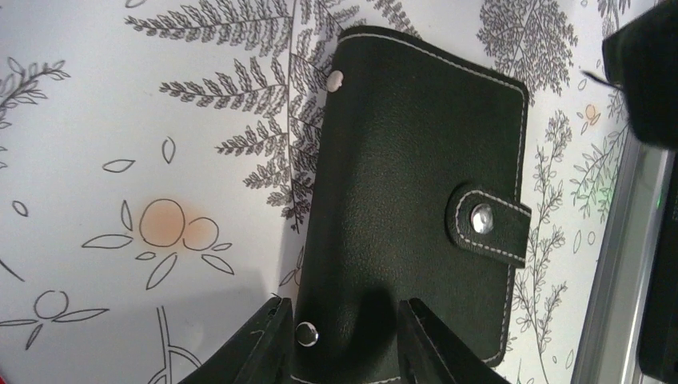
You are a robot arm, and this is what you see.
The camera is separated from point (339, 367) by 9.4 cm.
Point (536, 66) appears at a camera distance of 15.2 cm.
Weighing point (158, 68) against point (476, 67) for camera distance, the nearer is point (158, 68).
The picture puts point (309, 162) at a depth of 10.9 cm.
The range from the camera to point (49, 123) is 8.1 cm.
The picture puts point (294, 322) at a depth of 9.8 cm.
